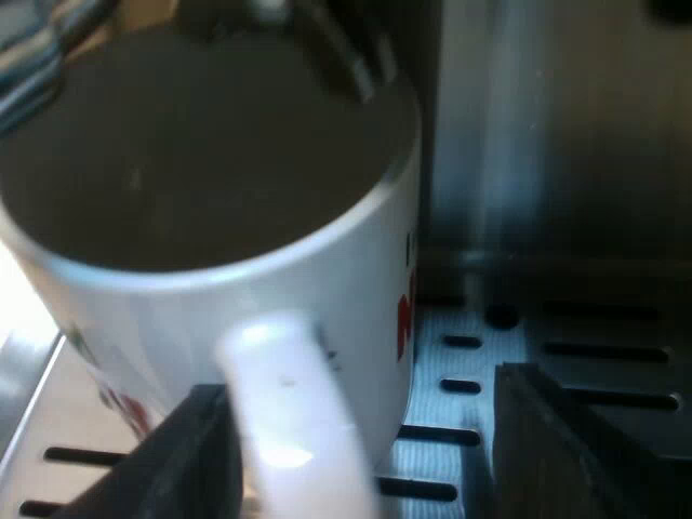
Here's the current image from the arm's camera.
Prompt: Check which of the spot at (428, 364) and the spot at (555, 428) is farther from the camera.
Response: spot at (428, 364)

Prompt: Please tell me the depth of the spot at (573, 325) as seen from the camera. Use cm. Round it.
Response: 21

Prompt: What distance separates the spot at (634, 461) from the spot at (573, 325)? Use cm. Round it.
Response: 13

